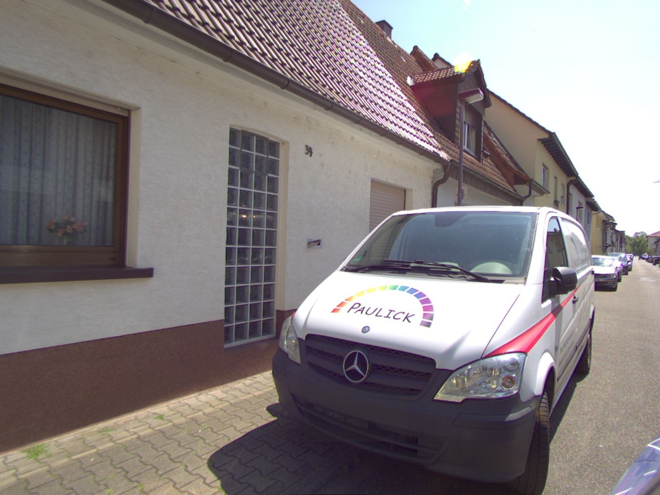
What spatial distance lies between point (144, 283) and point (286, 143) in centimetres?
232

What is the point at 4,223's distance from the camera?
10.2 feet

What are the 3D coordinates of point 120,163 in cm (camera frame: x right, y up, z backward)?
(-179, 69, -351)

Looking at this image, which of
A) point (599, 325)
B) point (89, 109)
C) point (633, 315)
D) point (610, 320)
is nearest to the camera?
point (89, 109)

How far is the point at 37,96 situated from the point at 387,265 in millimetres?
2891

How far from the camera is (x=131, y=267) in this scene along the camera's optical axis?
3.49m

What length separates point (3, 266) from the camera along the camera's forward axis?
2866mm

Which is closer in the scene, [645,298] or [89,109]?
[89,109]

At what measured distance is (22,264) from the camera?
9.77 feet

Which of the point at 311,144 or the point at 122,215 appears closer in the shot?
the point at 122,215

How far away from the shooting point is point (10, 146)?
312 cm

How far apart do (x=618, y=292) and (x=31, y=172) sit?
742 inches

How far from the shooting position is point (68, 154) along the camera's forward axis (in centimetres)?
350

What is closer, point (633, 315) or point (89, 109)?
point (89, 109)

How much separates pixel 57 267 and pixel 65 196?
719 mm

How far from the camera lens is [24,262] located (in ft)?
9.75

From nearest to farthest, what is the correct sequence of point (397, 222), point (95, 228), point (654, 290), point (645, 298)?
point (95, 228) < point (397, 222) < point (645, 298) < point (654, 290)

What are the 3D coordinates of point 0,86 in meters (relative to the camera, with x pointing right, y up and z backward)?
(-2.29, 1.08, -2.84)

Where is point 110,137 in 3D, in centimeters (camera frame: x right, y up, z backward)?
(-199, 96, -370)

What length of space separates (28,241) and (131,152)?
1039mm

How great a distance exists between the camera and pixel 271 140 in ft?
15.7

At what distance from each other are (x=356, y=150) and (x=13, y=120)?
161 inches

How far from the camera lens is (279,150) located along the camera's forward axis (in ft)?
16.2
